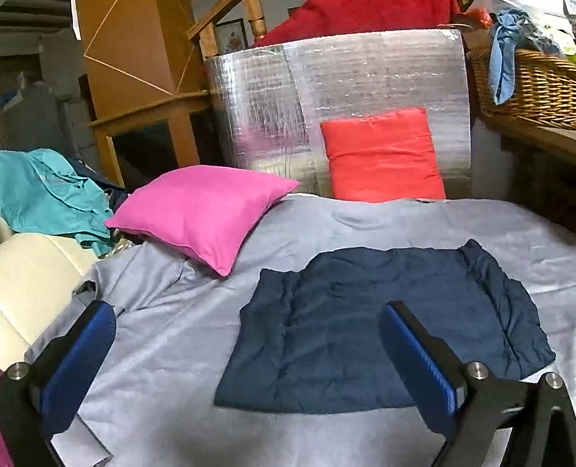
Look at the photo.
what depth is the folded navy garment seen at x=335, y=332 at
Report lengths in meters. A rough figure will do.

0.43

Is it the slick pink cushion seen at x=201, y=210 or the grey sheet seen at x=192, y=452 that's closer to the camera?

grey sheet

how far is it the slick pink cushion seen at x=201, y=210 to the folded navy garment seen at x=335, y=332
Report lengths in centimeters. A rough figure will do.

45

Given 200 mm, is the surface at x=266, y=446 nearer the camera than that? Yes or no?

No

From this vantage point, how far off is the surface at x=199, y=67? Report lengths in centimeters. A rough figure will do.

116

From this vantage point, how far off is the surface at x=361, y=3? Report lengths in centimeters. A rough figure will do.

93

